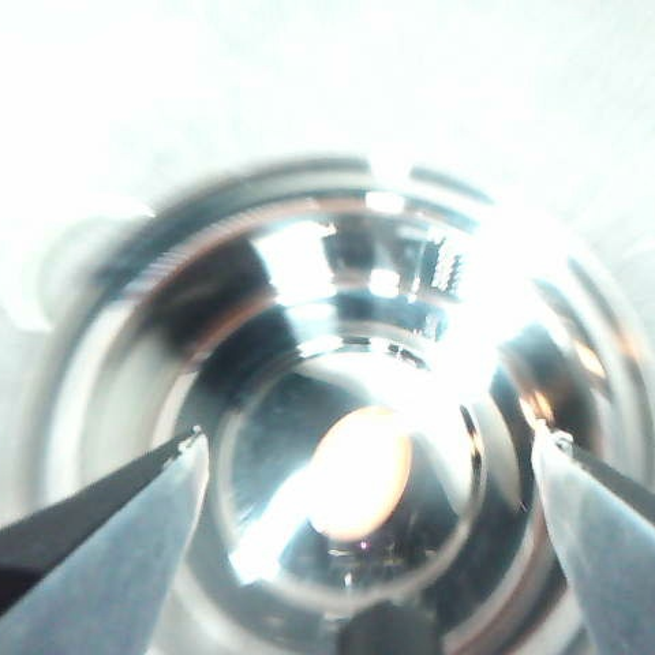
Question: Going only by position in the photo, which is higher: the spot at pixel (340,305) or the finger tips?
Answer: the spot at pixel (340,305)

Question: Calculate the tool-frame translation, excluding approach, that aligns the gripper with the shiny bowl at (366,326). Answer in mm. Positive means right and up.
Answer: -8, -52

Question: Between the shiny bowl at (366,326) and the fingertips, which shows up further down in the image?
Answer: the fingertips

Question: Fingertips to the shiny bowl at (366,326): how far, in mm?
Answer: 209

